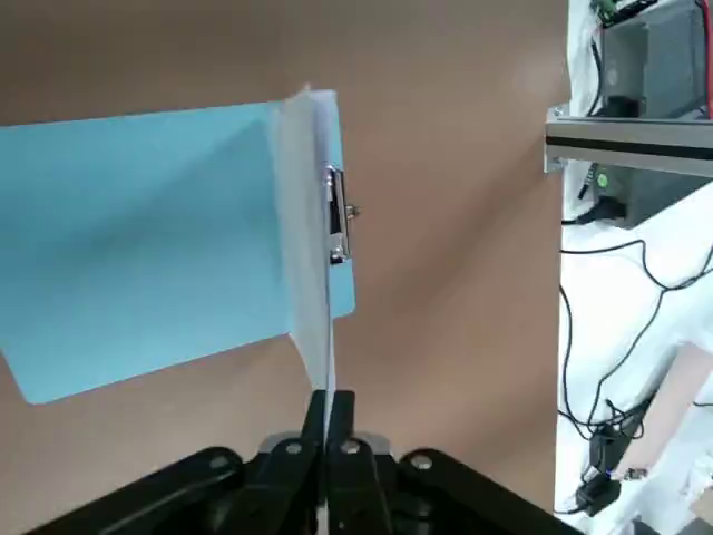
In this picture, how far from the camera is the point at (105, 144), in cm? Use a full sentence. The distance between the camera and the point at (105, 144) comes out to 33.0 centimetres.
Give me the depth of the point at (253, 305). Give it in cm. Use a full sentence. The point at (253, 305) has a depth from the camera of 42.4 centimetres.
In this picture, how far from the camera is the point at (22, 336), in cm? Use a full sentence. In this image, the depth of the point at (22, 336) is roughly 34.8 centimetres.
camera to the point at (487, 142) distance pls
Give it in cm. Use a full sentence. The point at (487, 142) lies at roughly 48.2 centimetres from the camera.
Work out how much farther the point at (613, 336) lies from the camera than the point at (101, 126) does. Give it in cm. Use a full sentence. Taking the point at (101, 126) as the reference, the point at (613, 336) is farther away by 39.9 centimetres.
